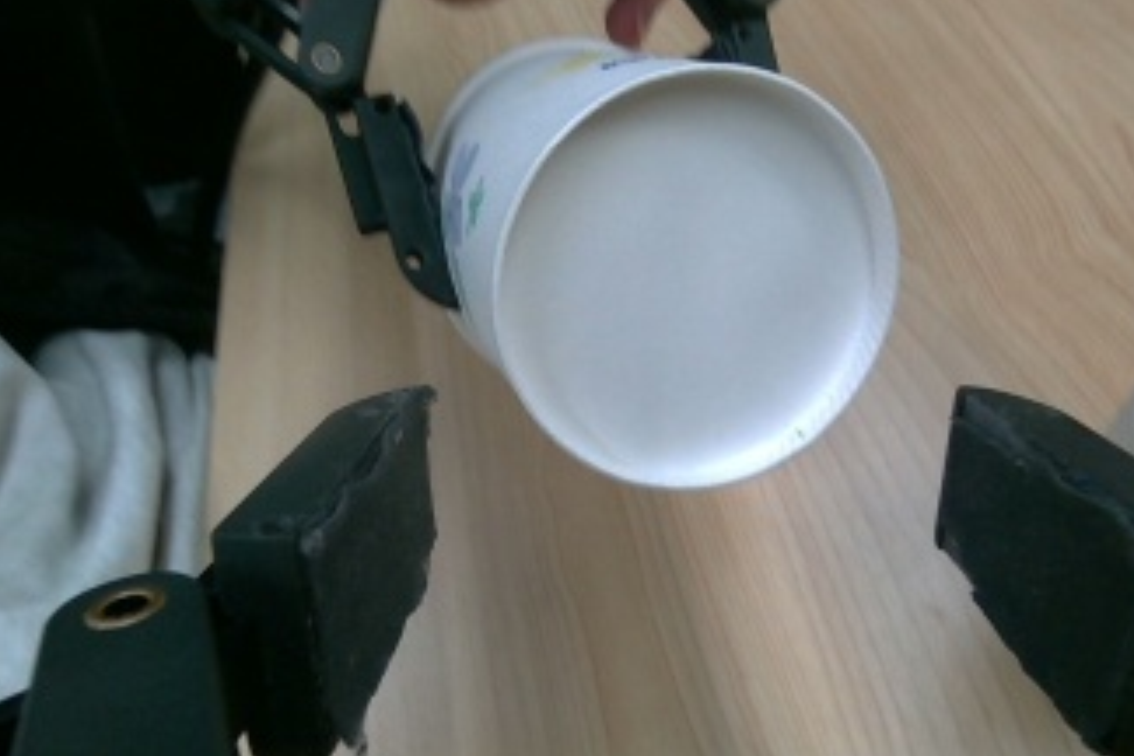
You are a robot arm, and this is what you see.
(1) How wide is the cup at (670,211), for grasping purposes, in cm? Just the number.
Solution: 7.6
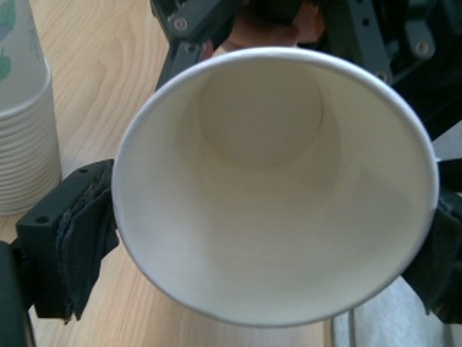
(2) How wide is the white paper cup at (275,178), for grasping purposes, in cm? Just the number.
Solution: 7.4
